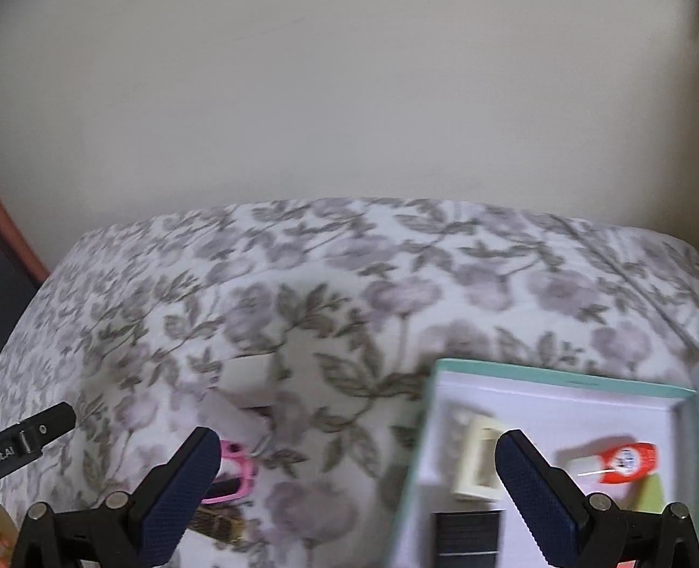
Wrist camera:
Of the two, the tray at pixel (408, 492) and the spot at pixel (436, 102), which is closest to the camera? the tray at pixel (408, 492)
Is the spot at pixel (187, 161) less than 30 cm from the camera? no
For the spot at pixel (82, 320) and the spot at pixel (613, 383), which is farther from the camera? the spot at pixel (82, 320)
At what distance from the camera does the spot at pixel (119, 410) appear? 27.2 cm
How much distance separates the camera from the spot at pixel (378, 450)? 20.9 cm
Compute the depth of the spot at pixel (384, 260) in camera coordinates. 33.6 cm
What distance is there between the tray at pixel (408, 492) and the spot at pixel (82, 320)? 53.1 cm
I'd like to know the distance between the spot at pixel (119, 410) and the spot at pixel (436, 102). 48.1 cm
